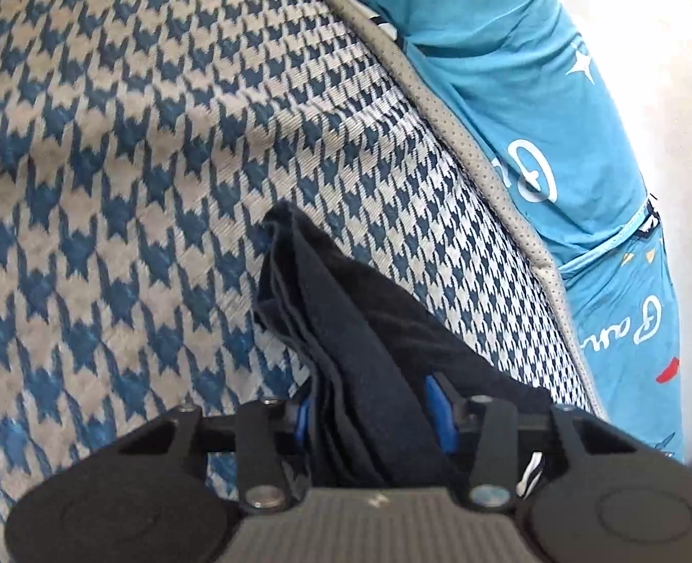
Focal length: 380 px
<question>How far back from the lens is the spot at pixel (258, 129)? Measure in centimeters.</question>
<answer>It's roughly 17.3 centimeters from the lens.</answer>
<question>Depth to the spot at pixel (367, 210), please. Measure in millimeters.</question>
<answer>I'd say 226 millimeters.</answer>
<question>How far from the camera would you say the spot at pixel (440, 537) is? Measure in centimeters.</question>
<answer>Close to 4.8 centimeters.</answer>
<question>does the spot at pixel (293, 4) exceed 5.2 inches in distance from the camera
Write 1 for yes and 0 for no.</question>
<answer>1</answer>
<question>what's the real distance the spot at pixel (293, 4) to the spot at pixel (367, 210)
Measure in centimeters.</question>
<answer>My estimate is 16.8 centimeters.</answer>
